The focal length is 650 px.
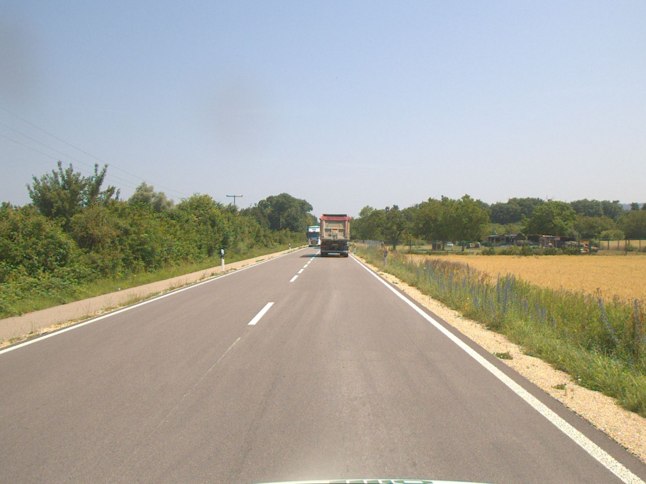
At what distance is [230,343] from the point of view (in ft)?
31.7

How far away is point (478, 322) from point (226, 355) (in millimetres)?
6255

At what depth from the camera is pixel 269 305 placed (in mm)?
15108

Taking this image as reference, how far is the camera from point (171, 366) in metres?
8.00

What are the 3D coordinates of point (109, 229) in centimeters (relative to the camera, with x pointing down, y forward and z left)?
(-51, 2760, 894)

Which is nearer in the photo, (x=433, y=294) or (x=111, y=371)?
(x=111, y=371)

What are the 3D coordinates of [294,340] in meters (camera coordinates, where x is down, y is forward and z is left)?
(1.44, 10.06, 0.43)

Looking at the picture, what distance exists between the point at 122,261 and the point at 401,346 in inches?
903

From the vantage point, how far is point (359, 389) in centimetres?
676

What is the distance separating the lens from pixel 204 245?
4811cm

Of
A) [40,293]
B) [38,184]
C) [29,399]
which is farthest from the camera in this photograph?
[38,184]

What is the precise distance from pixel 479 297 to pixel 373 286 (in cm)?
616

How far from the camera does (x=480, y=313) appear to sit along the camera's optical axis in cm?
1359

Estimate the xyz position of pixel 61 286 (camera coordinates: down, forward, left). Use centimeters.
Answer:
(140, 2176, 859)

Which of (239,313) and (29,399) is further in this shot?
(239,313)

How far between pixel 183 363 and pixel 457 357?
353 centimetres

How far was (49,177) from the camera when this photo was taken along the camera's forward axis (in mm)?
39531

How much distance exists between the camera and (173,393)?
6.59 meters

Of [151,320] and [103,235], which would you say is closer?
[151,320]

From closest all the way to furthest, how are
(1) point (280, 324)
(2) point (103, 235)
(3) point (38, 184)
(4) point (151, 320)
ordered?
(1) point (280, 324), (4) point (151, 320), (2) point (103, 235), (3) point (38, 184)

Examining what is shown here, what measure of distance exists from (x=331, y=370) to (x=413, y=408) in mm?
1851

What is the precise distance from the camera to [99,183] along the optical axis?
1580 inches

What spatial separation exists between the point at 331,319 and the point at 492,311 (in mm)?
3088
